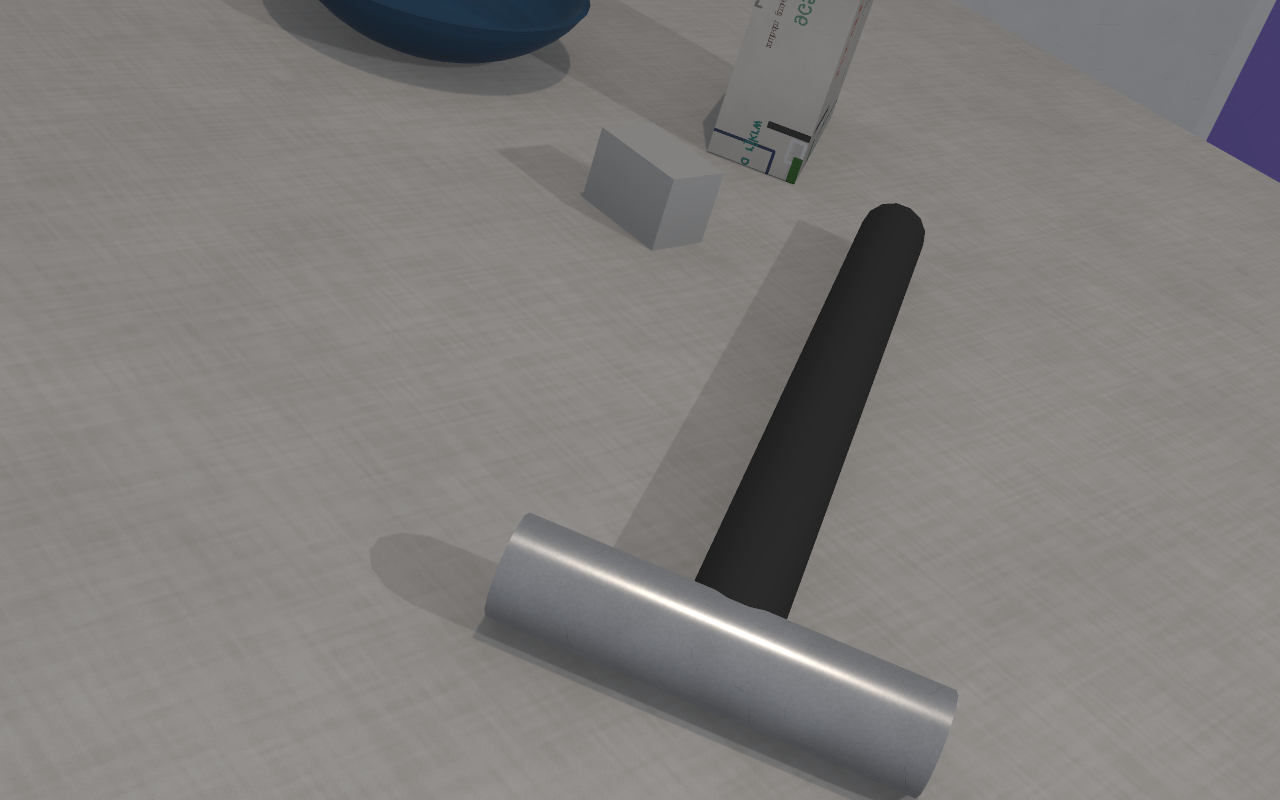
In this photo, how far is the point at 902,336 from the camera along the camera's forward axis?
583mm

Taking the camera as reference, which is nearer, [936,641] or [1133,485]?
[936,641]

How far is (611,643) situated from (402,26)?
1.122 ft

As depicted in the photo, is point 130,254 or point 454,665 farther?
point 130,254

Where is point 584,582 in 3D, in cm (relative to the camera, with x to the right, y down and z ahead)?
(-1.3, 4.2, 37.7)

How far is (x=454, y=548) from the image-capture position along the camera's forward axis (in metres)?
0.412

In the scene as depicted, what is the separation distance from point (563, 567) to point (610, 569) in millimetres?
11

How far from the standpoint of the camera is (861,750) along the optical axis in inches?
14.55

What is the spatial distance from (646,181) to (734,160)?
4.06 inches

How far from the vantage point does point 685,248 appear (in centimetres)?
59.4

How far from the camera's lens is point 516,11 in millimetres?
725

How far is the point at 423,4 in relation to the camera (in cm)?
71.8

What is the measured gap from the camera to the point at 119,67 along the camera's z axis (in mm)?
591

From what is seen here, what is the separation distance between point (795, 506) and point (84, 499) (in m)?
0.178

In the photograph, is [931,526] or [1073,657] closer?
[1073,657]

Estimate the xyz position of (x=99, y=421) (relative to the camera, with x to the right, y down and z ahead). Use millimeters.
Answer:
(-139, 6, 416)

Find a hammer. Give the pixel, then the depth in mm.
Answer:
(758, 564), 399 mm

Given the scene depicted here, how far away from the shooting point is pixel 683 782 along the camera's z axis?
36.5 centimetres
